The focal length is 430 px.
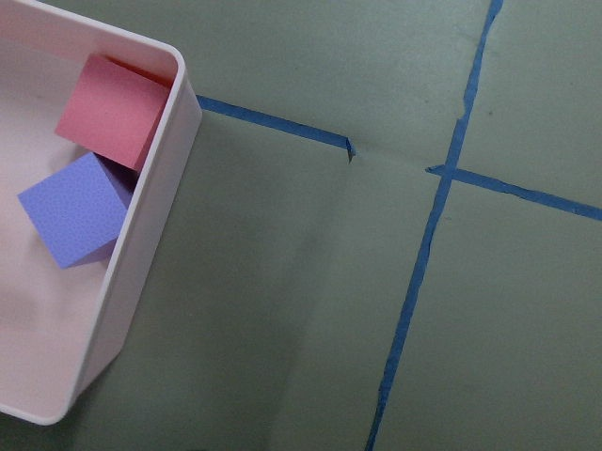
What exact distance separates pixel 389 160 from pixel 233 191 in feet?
0.44

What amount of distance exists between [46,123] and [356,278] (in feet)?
0.95

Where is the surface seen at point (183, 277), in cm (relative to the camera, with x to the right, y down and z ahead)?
(-9.9, 4.5, 36.5)

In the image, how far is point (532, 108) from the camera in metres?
0.37

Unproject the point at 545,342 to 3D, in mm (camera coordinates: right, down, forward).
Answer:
(206, 101, 369)

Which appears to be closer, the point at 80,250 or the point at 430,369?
the point at 80,250

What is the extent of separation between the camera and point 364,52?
1.201ft

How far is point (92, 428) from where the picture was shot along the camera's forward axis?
0.36 metres

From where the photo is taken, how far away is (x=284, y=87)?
36.5cm

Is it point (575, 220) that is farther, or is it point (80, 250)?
point (575, 220)

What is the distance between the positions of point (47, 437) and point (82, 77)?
11.59 inches

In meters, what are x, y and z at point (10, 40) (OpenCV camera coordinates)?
(-0.242, -0.153, 0.359)

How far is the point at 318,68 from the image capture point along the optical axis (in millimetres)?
365

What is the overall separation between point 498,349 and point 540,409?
0.06m

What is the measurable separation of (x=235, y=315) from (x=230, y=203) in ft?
0.31

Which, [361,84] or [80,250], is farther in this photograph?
[361,84]

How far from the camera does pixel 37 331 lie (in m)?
0.36

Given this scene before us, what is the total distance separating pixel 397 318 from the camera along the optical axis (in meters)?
0.37

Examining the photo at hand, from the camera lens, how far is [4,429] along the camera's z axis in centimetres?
36.2

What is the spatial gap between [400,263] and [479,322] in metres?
0.08

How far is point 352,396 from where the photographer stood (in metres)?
0.37
